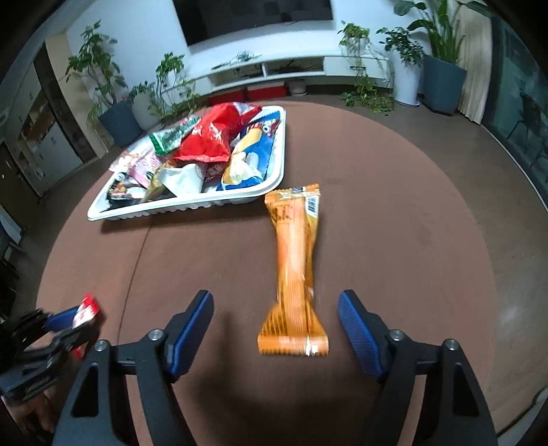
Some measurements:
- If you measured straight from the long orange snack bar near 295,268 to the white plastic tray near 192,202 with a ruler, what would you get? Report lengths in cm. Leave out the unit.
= 11.4
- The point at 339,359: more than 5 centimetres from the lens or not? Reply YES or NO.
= YES.
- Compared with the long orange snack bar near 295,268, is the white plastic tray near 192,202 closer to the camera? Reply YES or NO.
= NO.
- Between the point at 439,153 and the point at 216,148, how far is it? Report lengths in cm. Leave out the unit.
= 136.9
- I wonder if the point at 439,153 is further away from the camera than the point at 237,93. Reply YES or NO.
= NO.
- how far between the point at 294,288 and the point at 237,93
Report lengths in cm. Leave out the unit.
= 201.0
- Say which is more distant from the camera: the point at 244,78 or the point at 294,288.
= point at 244,78
